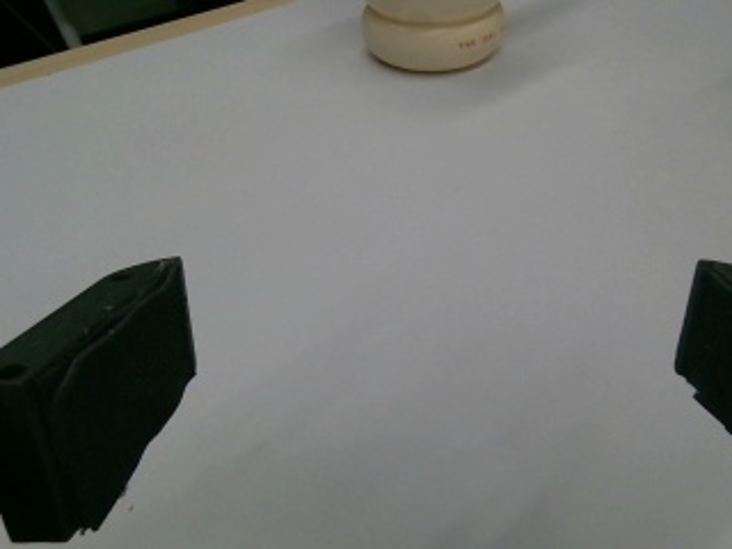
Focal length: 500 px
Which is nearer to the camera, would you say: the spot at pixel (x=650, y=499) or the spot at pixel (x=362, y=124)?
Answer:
spot at pixel (x=650, y=499)
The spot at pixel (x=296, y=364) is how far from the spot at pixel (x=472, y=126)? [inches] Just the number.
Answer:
7
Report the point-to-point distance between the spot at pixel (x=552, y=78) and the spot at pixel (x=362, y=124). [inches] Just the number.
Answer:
5
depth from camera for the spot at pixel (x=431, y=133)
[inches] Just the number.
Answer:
11
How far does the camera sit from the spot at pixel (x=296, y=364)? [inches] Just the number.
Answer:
7
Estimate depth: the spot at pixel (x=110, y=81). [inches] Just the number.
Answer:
14
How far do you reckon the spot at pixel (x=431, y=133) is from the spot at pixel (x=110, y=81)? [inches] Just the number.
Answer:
9
